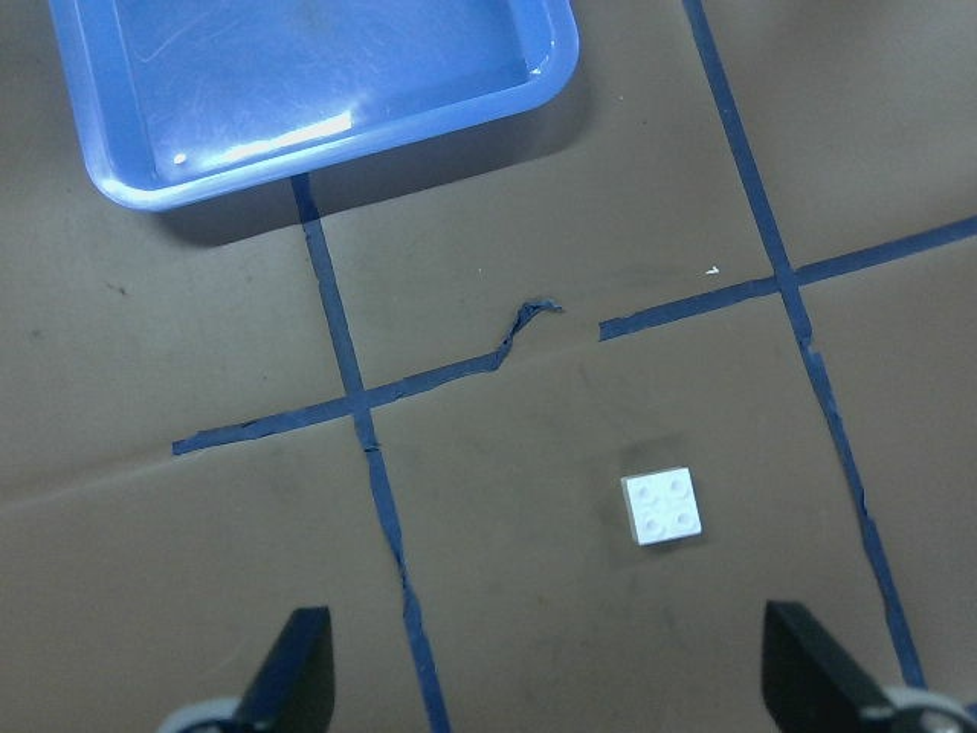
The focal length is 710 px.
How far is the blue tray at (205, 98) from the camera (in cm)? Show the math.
Actual span ≈ 24.4 cm
Edge pixels: (72, 105), (538, 105)
Apparent span = 538 − 72 = 466 px
Distance from the camera = focal length × actual span / apparent span = 710 × 24.4 / 466 = 37.2 cm
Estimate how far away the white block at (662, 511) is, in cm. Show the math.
Actual span ≈ 3.2 cm
Edge pixels: (655, 474), (669, 540)
Apparent span = √((669 − 655)² + (540 − 474)²) = 67 px
Distance from the camera = focal length × actual span / apparent span = 710 × 3.2 / 67 = 33.9 cm
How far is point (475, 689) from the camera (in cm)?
35.9
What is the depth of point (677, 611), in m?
0.361
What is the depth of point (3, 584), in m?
0.371
